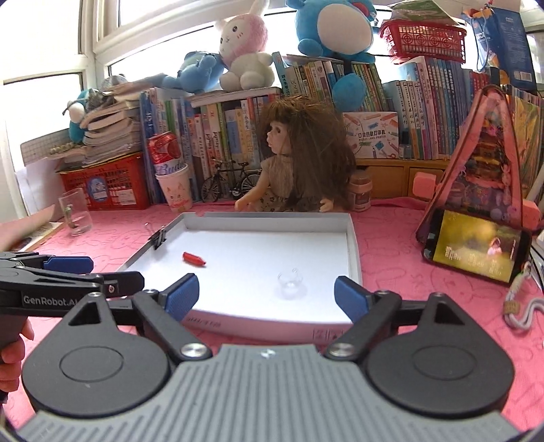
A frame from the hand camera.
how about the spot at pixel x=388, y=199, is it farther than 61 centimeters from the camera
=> nope
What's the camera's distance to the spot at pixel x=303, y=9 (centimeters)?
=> Roughly 42.8 centimeters from the viewpoint.
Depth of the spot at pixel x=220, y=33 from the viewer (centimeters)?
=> 58.8 centimeters from the camera.
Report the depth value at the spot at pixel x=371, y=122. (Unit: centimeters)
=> Roughly 46.2 centimeters.
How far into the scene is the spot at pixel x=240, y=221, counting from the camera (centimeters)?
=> 44.1 centimeters, roughly.
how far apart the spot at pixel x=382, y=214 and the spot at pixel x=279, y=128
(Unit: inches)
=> It comes to 9.9 inches.
